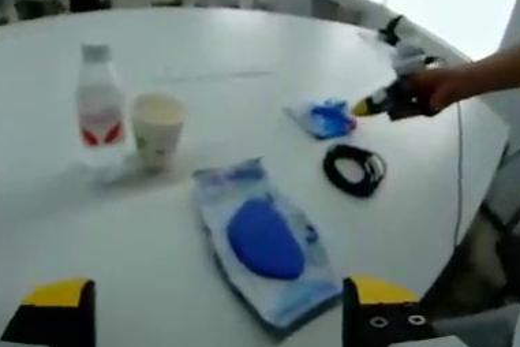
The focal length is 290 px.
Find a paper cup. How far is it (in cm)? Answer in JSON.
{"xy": [157, 112], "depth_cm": 34.1}
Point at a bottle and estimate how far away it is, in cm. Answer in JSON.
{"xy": [98, 89], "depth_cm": 26.8}
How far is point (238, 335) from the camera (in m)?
0.237
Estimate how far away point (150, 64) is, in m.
0.609
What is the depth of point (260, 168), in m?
0.388
